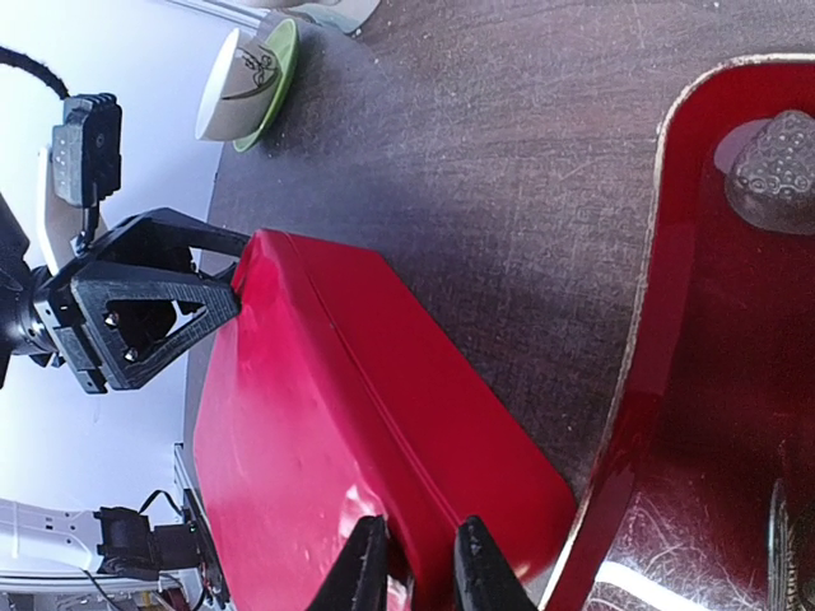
| the cup left/right from fingers | 15 centimeters to the left |
| end effector to the cup axial | 31 centimeters |
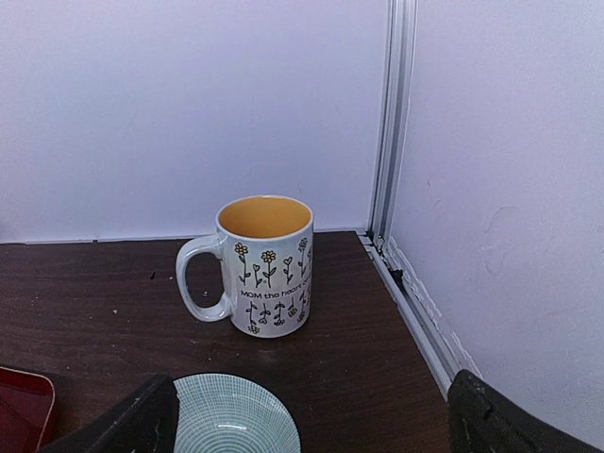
| the mug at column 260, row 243 left/right from fingers | 4 centimeters to the left |
| end effector to the mug axial | 16 centimeters |
